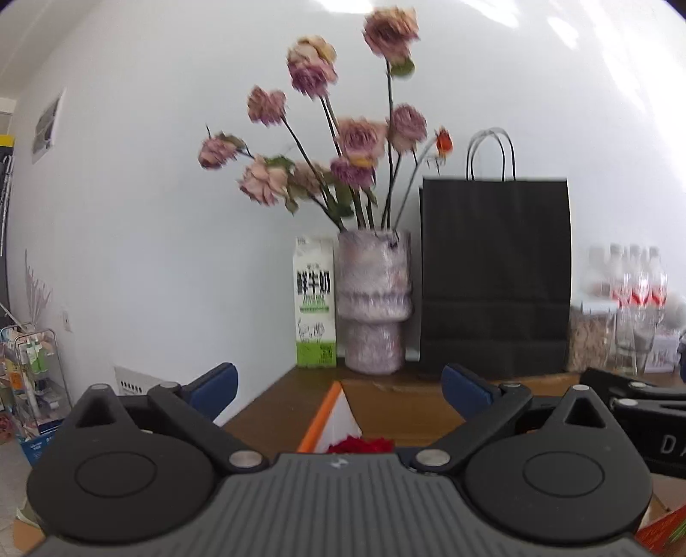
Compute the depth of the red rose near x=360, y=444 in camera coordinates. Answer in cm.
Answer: Maybe 19.1 cm.
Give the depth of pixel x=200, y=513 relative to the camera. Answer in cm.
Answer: It's about 4.1 cm away.
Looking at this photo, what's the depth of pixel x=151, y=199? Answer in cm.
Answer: 77.9 cm.
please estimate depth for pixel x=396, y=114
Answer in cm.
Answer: 40.9 cm, roughly.
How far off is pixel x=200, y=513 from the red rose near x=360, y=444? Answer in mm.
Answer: That's roughly 168 mm.
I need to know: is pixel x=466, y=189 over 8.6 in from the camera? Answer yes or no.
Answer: yes
